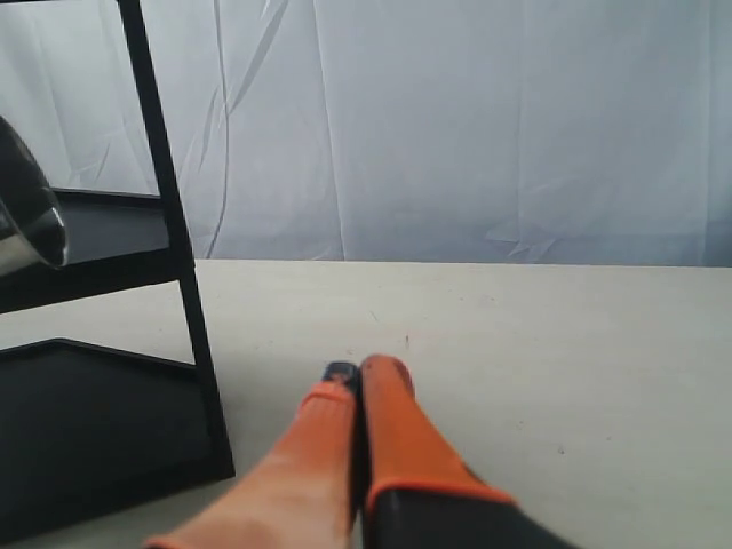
[request] Compute the depth of pixel (x=661, y=47) in camera coordinates. Roughly is fine.
[reply] Somewhere near 617 mm.
[request] What's the camera's distance to pixel (x=21, y=204)? Roughly is fine.
[reply] About 282 mm.
[request] Estimate the true distance between pixel (x=533, y=392) and pixel (x=21, y=199). Roughly is fine.
[reply] Estimated: 370 mm.
[request] If you measured from the camera, would pixel (x=21, y=199) or pixel (x=683, y=172) be closer?
[reply] Pretty sure it's pixel (x=21, y=199).
[request] Find the depth of pixel (x=45, y=337). Roughly is fine.
[reply] Pixel (x=45, y=337) sits about 588 mm away.
